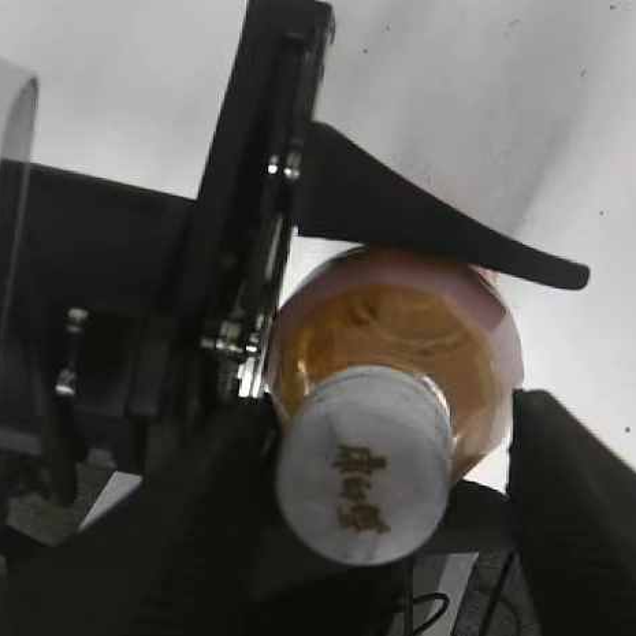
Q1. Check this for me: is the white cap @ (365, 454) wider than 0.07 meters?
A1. Nope.

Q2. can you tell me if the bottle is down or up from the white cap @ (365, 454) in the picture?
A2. Up.

